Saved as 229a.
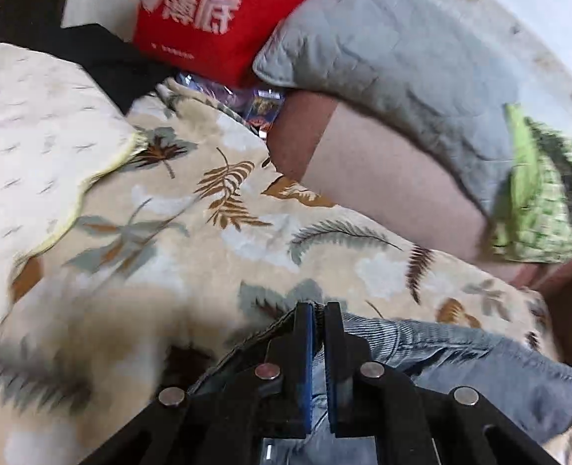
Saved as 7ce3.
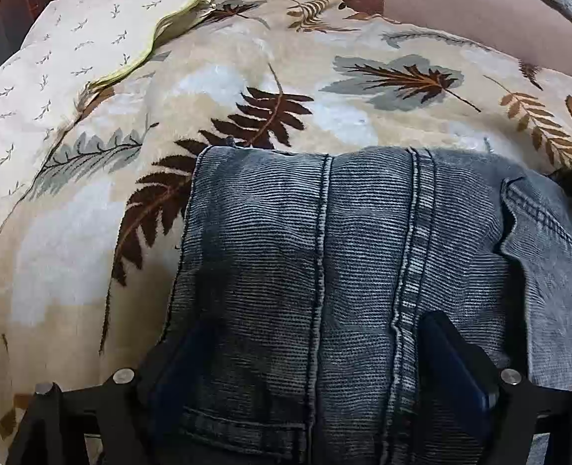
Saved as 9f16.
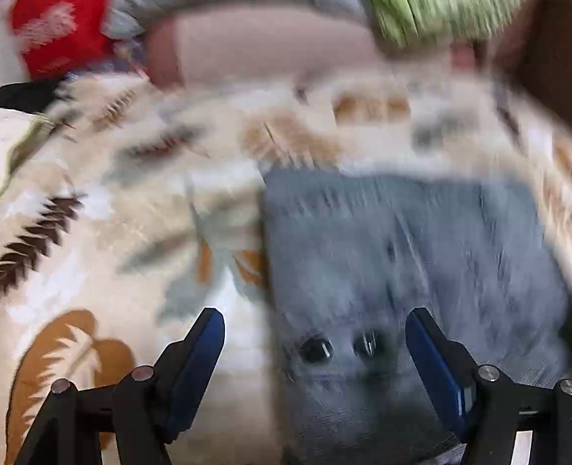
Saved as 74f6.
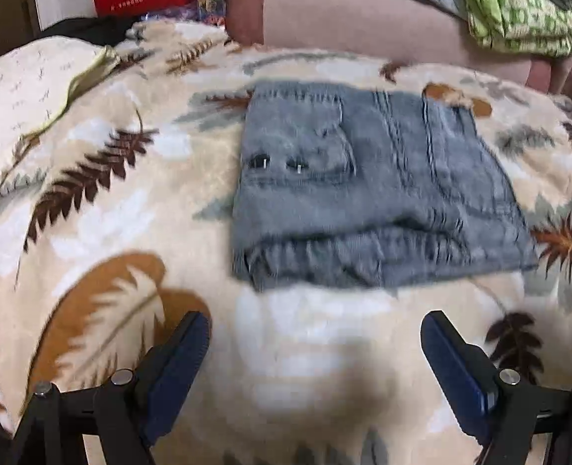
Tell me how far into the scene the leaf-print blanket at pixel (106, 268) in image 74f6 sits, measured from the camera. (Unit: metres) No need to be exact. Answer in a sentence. That's 0.19 m.
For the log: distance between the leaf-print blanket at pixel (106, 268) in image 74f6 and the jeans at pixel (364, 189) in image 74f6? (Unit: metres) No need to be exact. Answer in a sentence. That's roughly 0.18 m.
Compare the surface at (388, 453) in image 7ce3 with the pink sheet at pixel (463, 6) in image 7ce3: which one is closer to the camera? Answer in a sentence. The surface at (388, 453) in image 7ce3 is nearer.
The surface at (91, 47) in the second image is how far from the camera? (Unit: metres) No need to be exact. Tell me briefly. Close to 0.26 m.
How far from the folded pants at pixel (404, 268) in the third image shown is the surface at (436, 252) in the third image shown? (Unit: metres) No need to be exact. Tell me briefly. approx 0.03 m
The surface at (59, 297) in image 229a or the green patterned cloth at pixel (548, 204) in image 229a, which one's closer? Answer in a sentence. The surface at (59, 297) in image 229a is closer.
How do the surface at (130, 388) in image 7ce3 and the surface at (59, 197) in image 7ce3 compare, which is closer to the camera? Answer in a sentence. The surface at (130, 388) in image 7ce3 is closer to the camera.
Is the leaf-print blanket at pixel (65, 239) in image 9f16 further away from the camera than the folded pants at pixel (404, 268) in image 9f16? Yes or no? Yes.
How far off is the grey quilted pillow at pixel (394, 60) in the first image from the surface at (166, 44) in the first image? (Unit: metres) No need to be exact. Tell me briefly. roughly 0.41 m
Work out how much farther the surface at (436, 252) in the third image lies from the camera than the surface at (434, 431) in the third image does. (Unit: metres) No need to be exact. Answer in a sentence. My estimate is 0.07 m.
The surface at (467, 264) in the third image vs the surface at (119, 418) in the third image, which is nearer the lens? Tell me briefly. The surface at (119, 418) in the third image.
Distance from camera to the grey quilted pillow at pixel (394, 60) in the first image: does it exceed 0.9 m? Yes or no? No.
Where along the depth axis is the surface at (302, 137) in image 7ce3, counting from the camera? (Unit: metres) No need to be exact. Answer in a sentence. Its depth is about 0.20 m.
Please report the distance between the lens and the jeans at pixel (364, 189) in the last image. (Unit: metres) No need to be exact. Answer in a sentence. It's about 0.18 m away.
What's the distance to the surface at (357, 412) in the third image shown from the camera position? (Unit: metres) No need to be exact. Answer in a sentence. It's roughly 0.11 m from the lens.
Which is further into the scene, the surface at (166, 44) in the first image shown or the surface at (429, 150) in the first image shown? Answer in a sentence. The surface at (429, 150) in the first image shown, it's more distant.
